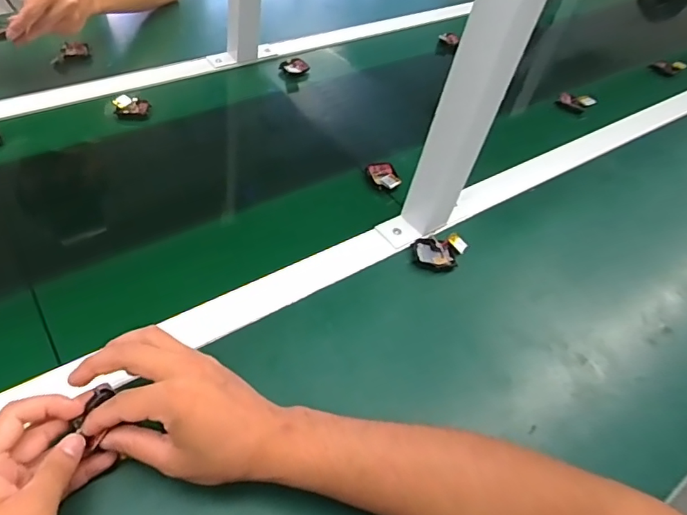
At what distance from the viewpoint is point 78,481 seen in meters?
0.36

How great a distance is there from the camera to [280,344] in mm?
471

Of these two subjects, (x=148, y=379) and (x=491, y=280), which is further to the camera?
(x=491, y=280)

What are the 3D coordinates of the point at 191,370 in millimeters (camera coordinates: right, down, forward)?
(-106, 76, 345)

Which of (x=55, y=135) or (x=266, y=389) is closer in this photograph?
(x=266, y=389)

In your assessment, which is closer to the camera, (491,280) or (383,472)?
(383,472)

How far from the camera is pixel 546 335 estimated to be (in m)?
0.54

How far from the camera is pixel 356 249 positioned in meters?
0.57

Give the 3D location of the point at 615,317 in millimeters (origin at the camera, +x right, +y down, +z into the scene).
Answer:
(269, 56, 559)

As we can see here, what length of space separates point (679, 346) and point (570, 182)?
0.920 feet

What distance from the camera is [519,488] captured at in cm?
35.4

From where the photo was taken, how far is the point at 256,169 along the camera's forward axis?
85.6 centimetres

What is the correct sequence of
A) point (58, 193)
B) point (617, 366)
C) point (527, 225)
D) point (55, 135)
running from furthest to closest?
point (58, 193) → point (55, 135) → point (527, 225) → point (617, 366)

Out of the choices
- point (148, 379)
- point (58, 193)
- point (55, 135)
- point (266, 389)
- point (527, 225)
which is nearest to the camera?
point (148, 379)

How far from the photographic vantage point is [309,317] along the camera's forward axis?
1.620 feet

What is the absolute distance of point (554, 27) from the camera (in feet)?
4.36

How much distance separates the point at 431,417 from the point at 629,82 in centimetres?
85.1

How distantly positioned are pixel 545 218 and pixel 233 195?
1.871ft

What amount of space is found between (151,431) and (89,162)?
0.81 m

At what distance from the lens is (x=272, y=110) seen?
30.49 inches

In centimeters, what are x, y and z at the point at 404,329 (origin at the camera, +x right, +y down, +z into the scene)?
(5.6, 6.7, 51.0)

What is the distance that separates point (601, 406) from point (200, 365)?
356 millimetres

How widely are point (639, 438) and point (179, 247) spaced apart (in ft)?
2.12
